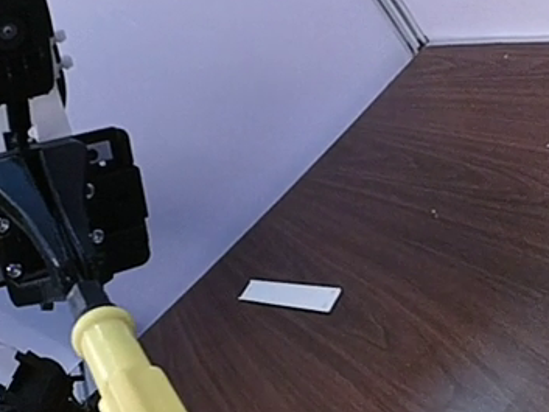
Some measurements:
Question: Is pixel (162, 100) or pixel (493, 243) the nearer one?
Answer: pixel (493, 243)

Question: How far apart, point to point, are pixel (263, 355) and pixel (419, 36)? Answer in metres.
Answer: 0.602

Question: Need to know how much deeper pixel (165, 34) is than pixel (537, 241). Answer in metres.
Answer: 0.288

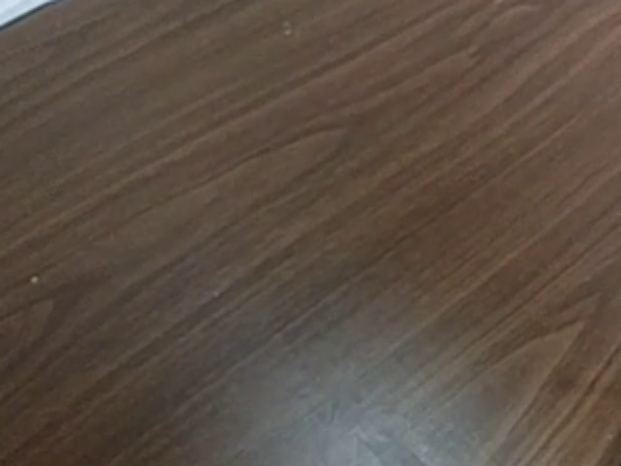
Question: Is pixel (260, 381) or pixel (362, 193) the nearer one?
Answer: pixel (260, 381)

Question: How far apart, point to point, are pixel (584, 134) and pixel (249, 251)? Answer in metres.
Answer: 0.234

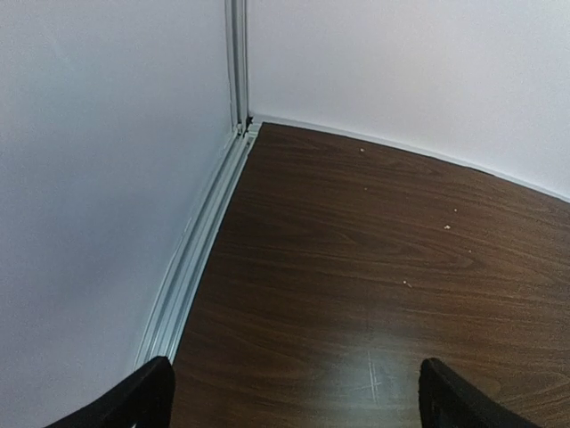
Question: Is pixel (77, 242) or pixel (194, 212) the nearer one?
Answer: pixel (77, 242)

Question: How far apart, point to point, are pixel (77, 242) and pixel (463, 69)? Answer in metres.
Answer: 0.601

